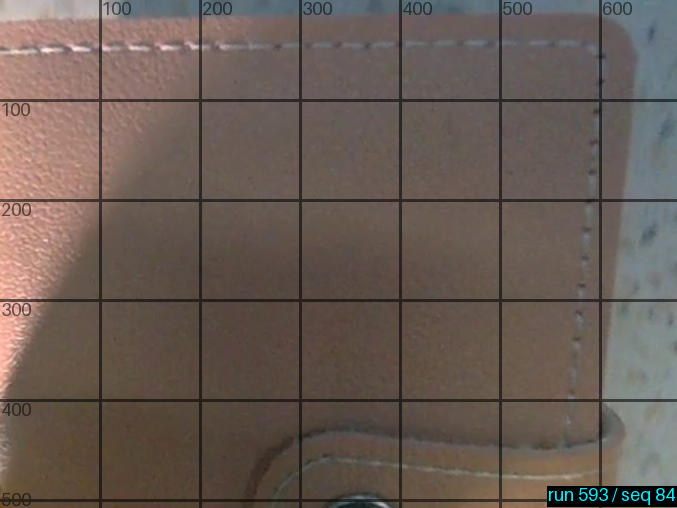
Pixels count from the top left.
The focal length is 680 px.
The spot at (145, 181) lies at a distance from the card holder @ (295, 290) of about 0.8 in.
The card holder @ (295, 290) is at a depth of 2.8 in.
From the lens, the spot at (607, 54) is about 2.7 in away.
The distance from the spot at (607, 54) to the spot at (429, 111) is 0.7 in.
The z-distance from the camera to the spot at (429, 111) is 2.6 in.
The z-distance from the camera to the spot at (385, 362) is 2.8 in.
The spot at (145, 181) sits 2.7 in from the camera.
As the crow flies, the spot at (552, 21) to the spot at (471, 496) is 1.9 in.
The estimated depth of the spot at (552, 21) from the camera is 2.6 in.
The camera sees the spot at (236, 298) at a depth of 2.8 in.
